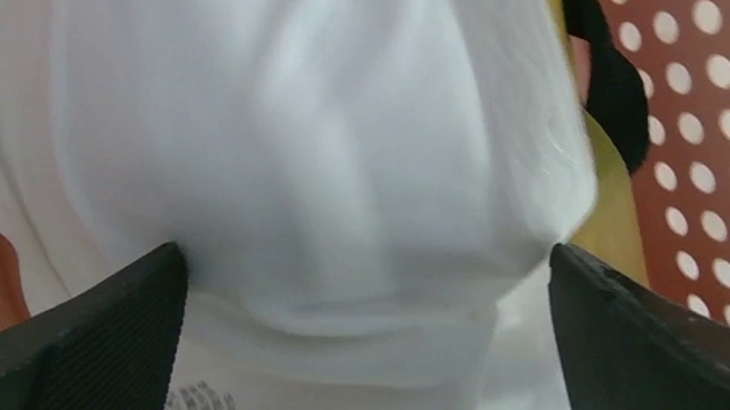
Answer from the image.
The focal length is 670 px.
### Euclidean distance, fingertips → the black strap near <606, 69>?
80mm

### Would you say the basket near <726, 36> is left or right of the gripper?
right

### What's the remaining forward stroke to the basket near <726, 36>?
52mm

